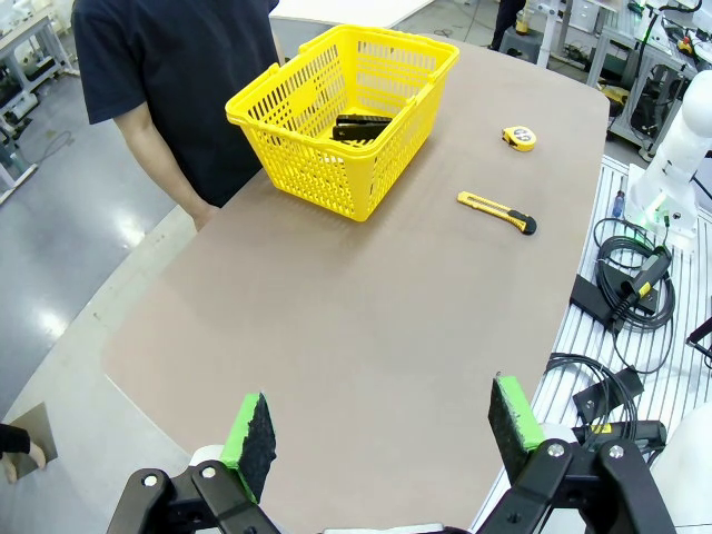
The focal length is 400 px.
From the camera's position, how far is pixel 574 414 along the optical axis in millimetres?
596

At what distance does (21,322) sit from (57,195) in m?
0.961

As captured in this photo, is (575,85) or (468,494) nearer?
(468,494)

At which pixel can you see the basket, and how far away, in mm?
[333,110], 779 mm

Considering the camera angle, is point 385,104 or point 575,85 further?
point 575,85

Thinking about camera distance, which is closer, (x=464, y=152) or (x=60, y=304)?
(x=464, y=152)

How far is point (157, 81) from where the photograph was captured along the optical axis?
634mm

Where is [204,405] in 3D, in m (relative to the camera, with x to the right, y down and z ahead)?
(-0.205, 0.186, 0.506)

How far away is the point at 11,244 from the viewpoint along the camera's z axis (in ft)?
6.383

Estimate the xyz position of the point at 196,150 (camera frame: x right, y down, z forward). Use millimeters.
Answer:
(-334, -253, 787)

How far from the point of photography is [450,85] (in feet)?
2.881

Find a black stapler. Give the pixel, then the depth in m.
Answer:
(362, 127), 0.754 m

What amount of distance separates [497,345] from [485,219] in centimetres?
22.5

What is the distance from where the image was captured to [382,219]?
66.0cm

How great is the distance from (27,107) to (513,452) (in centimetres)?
467.7

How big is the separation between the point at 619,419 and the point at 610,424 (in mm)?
32

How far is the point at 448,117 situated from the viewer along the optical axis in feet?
2.645

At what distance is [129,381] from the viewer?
0.527 meters

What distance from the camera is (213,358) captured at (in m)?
0.544
